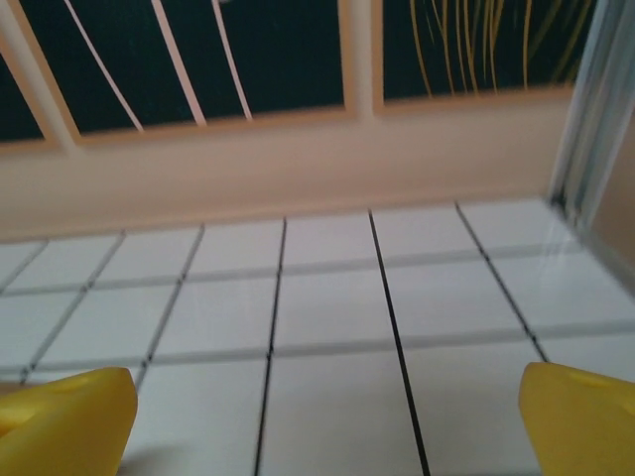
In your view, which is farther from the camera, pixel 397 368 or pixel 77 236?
pixel 77 236

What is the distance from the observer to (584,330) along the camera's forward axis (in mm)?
292

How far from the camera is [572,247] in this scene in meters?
0.372

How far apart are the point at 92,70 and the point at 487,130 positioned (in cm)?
43.9

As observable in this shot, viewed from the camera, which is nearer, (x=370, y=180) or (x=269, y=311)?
(x=269, y=311)

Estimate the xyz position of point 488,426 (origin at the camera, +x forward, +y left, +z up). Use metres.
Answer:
(0.241, -0.107, -0.115)

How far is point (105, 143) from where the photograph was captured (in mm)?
454

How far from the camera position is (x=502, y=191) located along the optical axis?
487mm

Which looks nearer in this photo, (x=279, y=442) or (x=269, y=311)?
(x=279, y=442)

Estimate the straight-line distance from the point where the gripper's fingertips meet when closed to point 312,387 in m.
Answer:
0.197

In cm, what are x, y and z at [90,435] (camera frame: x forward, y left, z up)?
(7.8, 4.5, -3.9)

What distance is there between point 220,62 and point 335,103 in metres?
0.129

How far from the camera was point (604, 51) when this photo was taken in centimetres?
38.9

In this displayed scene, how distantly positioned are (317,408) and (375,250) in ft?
0.594

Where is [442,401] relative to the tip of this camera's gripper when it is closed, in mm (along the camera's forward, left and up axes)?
(166, -81, -71)

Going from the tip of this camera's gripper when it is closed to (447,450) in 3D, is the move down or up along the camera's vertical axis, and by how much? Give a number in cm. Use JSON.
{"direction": "down", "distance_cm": 9.0}

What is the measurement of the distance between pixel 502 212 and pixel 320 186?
211mm

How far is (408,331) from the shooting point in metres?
0.309

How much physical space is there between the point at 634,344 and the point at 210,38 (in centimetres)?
45.3

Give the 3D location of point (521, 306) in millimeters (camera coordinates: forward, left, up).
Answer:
(319, -167, -53)

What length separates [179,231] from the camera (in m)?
0.470

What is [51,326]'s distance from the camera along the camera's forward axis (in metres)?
0.356

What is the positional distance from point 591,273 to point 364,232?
212 mm

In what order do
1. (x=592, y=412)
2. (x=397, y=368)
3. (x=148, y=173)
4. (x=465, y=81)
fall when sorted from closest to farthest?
1. (x=592, y=412)
2. (x=397, y=368)
3. (x=465, y=81)
4. (x=148, y=173)

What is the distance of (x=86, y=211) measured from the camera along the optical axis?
1.651 ft

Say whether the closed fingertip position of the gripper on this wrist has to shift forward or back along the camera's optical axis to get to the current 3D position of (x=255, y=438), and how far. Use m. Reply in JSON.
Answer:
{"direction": "forward", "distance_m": 0.158}

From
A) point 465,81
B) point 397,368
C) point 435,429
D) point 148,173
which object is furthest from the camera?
point 148,173
